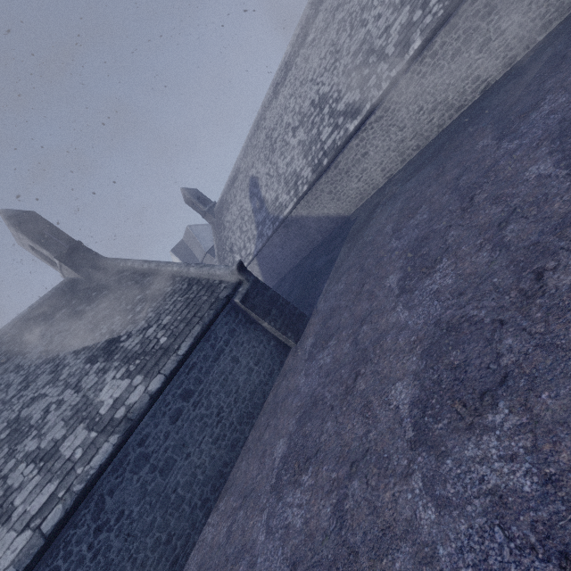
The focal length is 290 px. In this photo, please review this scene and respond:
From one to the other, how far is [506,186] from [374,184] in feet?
32.0

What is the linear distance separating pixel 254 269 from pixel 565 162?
2091 cm

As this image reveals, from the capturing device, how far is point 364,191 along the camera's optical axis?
1523cm

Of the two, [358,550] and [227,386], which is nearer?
[358,550]

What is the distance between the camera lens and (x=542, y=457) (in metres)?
2.52

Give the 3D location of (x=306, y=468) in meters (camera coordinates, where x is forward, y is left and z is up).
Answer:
(5.11, -0.37, -3.28)

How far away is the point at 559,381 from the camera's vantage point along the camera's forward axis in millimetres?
2773

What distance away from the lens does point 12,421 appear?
25.8ft

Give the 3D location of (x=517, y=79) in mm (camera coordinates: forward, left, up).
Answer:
(8656, -7020, 6235)

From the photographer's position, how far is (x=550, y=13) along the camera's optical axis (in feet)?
28.6

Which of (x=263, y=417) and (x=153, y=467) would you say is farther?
(x=263, y=417)

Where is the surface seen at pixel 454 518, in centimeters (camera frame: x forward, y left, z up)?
(277, -164, -226)

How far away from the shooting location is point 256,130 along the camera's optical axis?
21938 millimetres

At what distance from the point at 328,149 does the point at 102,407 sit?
47.0ft

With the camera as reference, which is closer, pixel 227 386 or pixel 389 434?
pixel 389 434

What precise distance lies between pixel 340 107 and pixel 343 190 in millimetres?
3919

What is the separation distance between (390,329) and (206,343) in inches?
215

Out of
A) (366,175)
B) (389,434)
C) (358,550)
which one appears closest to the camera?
(358,550)

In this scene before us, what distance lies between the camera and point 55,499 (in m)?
6.04

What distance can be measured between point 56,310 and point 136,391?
264 inches

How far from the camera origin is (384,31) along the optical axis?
1164cm

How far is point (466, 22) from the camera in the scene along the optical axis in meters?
9.56

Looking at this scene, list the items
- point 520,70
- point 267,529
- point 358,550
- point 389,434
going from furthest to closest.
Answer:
point 520,70 > point 267,529 > point 389,434 > point 358,550
